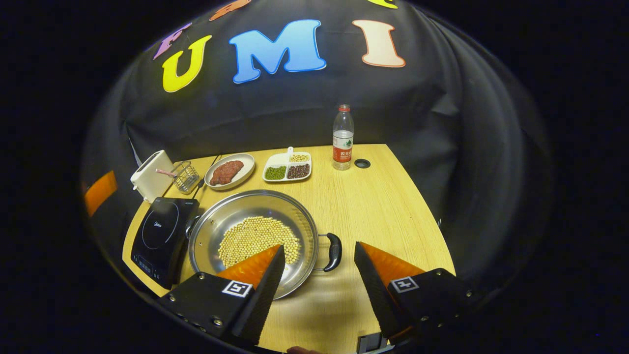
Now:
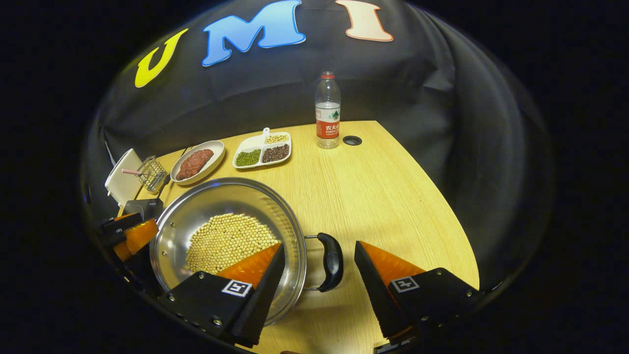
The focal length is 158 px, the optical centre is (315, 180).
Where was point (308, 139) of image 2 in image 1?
[325, 160]
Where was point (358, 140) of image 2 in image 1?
[367, 163]
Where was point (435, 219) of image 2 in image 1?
[420, 232]
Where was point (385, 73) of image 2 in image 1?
[396, 101]
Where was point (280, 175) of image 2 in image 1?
[302, 189]
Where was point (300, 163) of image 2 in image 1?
[317, 181]
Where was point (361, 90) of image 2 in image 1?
[374, 116]
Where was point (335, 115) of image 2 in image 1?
[349, 144]
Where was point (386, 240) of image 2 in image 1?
[378, 244]
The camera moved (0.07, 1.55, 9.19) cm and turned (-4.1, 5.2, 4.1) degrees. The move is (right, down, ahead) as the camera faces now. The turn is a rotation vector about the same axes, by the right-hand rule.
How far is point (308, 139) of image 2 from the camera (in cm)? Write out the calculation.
Match in image 1: (325, 160)
Lens distortion: too large to triangulate
Estimated depth: about 45.1 cm
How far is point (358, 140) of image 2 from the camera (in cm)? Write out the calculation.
Match in image 1: (367, 163)
Lens distortion: too large to triangulate
Estimated depth: about 42.3 cm
